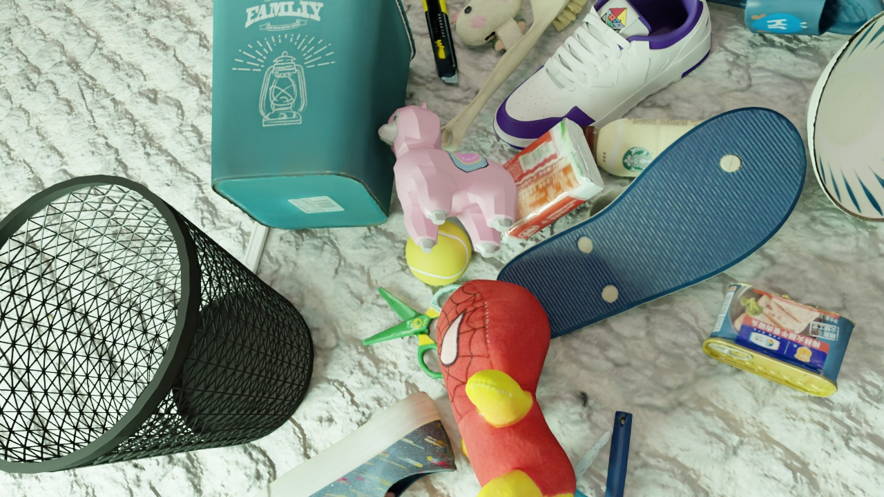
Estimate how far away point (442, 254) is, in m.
0.596
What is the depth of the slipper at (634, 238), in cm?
57.4
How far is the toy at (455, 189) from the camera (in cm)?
59.9
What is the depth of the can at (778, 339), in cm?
51.7
